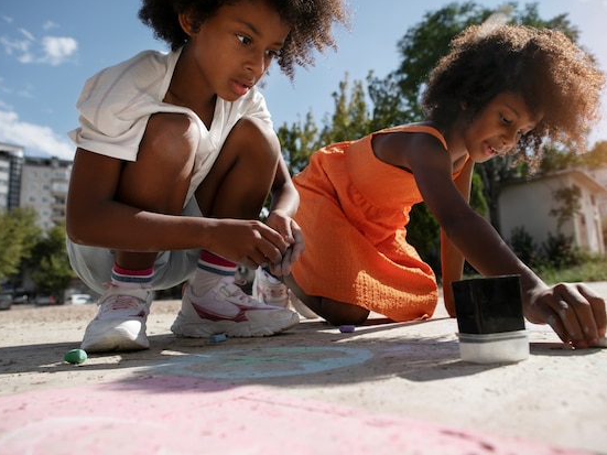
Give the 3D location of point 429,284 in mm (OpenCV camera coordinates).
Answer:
(712, 325, 2698)

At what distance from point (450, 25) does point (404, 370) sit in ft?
58.9

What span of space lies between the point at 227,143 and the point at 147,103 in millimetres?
471

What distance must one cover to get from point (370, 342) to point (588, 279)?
8.38 metres

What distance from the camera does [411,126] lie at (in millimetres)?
2401

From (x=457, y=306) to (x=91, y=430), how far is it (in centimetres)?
90

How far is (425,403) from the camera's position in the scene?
2.77ft

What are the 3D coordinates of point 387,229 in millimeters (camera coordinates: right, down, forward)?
(500, 13, 2837)

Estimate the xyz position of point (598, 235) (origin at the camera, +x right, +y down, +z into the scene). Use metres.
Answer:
(12.50, 0.33, 20.21)

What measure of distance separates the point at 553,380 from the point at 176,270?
5.64ft

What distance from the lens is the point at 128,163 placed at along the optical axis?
5.72ft

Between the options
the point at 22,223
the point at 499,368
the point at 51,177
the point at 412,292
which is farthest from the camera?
the point at 51,177

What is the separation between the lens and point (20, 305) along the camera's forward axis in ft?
110

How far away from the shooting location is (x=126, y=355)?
1635mm

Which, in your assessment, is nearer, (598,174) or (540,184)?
(540,184)

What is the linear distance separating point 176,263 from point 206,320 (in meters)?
0.32

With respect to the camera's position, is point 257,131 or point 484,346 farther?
point 257,131

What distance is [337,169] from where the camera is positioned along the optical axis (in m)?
2.89

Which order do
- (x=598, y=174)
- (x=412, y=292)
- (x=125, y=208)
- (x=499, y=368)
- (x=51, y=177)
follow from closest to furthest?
(x=499, y=368), (x=125, y=208), (x=412, y=292), (x=598, y=174), (x=51, y=177)

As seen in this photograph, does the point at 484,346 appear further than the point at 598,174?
No

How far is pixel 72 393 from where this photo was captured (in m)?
1.01

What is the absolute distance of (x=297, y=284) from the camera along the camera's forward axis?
2.68 metres

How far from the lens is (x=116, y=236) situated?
1600 millimetres
